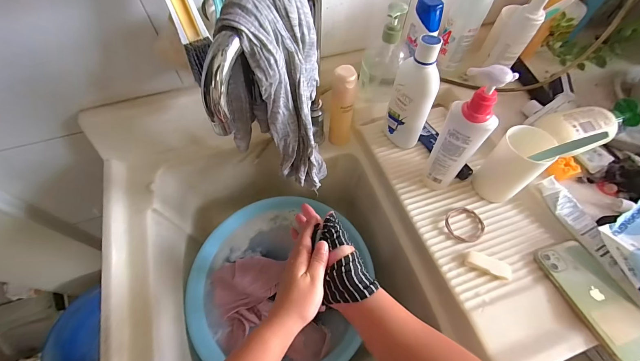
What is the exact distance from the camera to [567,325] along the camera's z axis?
14.76 inches

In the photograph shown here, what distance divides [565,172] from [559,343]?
10.37 inches

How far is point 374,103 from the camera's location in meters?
0.57

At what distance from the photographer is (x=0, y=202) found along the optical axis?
598mm

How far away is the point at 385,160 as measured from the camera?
0.52 metres

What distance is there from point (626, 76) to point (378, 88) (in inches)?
22.57

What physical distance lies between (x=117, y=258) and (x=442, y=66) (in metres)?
0.69

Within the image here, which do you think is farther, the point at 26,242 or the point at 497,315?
the point at 26,242

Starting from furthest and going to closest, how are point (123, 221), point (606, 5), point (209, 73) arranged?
point (606, 5)
point (123, 221)
point (209, 73)

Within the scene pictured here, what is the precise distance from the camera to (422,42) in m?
0.39

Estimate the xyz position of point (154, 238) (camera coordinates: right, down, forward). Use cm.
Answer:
(-28.9, 10.1, 50.1)

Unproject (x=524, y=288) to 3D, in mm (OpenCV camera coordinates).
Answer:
(285, 151, 400)

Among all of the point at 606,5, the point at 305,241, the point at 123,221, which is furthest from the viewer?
the point at 606,5

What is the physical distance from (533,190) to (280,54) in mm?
469

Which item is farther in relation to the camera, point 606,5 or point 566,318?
point 606,5

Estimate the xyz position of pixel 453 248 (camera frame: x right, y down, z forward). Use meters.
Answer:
(0.203, 0.102, 0.434)

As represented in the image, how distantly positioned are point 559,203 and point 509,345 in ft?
0.77

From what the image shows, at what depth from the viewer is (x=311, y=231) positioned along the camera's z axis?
389 mm

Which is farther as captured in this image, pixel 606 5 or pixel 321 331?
pixel 606 5

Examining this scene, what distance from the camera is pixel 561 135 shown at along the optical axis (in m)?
0.46

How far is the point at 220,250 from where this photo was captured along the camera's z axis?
1.900ft

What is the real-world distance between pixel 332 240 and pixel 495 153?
0.29 m

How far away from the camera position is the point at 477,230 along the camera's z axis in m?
0.45
